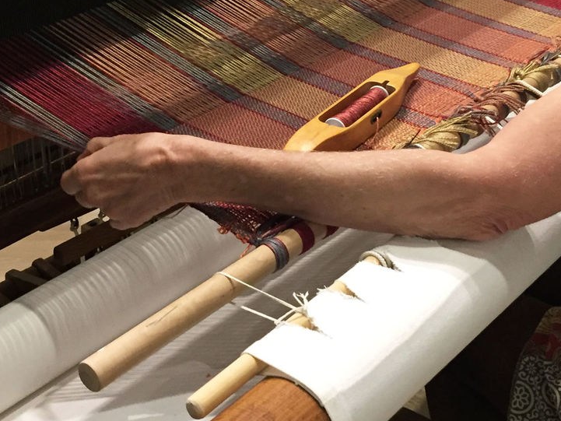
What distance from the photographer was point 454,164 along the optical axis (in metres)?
0.90

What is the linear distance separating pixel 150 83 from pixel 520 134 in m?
0.52

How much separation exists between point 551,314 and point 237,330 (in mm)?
402

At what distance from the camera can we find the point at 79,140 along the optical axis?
43.2 inches

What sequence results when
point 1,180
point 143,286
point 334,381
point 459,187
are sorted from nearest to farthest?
1. point 334,381
2. point 459,187
3. point 143,286
4. point 1,180

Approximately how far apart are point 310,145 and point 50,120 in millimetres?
302

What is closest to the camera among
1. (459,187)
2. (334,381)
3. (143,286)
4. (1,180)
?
(334,381)

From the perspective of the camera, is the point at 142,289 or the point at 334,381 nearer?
the point at 334,381

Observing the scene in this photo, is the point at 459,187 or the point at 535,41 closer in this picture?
the point at 459,187

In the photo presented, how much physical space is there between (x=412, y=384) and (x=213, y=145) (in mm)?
319

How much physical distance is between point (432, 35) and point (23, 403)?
0.84 m

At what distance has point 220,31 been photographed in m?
1.36

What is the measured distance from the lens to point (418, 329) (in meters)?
0.84

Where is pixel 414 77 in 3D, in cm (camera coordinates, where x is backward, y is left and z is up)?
(-131, -18, 18)

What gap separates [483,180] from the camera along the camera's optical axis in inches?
35.2

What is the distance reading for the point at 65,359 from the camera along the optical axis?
1.00m

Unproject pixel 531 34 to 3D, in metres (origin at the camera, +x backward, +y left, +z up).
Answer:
(-1.50, -0.39, 0.28)

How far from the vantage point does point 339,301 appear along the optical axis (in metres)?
0.85

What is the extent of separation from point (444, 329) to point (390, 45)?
0.68 meters

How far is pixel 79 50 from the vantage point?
4.03 feet

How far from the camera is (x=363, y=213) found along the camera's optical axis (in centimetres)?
95

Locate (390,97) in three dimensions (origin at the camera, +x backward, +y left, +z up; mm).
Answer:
(-1204, -138, 141)

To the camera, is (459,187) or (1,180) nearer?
(459,187)
